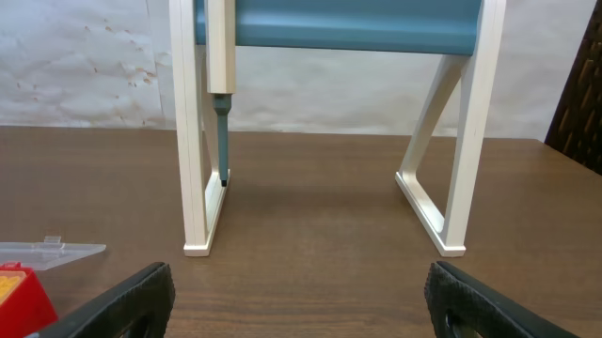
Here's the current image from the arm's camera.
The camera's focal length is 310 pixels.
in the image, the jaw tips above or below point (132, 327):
above
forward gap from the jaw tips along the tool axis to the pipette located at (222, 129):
30.7 centimetres
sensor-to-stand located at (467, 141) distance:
29.0 centimetres
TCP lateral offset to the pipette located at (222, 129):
10.7 centimetres to the left
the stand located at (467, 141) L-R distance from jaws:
15.4 centimetres to the right
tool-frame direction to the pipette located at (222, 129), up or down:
down
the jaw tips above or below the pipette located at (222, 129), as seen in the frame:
below
